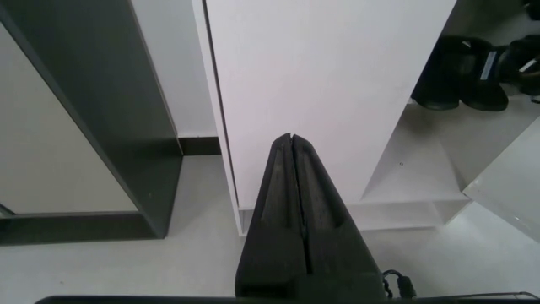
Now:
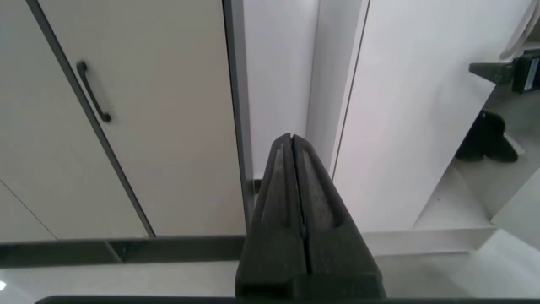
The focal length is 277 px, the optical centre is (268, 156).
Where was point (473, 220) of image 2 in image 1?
[443, 190]
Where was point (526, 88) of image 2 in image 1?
out of view
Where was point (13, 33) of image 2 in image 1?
out of view
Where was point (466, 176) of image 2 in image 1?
[440, 132]
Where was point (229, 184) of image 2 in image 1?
[75, 144]
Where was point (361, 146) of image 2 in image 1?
[256, 82]
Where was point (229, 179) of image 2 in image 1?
[70, 137]
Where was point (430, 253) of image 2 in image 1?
[389, 229]
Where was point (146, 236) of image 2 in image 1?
[1, 214]
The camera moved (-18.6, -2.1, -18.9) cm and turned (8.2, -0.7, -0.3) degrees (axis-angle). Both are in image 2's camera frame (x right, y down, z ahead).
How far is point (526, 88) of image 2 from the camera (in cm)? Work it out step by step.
Match in image 1: out of view, so can't triangulate
Depth by eye ≈ 35.1 cm
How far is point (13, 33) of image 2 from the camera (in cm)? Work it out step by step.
Match in image 1: out of view, so can't triangulate
Depth by eye ≈ 37.9 cm
